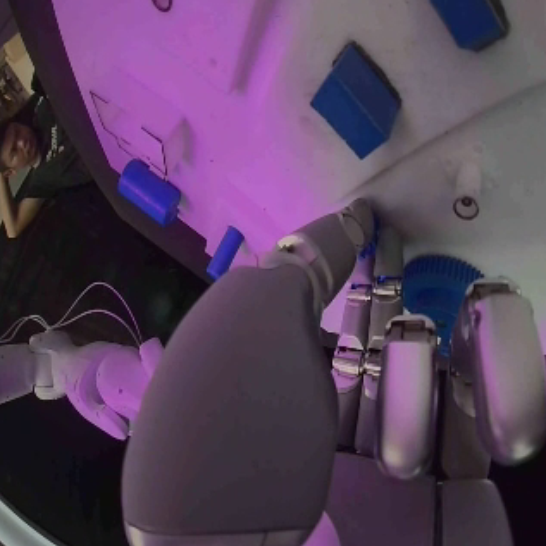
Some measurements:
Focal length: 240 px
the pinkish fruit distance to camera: can't see any pinkish fruit
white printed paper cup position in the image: not in this picture
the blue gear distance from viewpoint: 10.2 centimeters
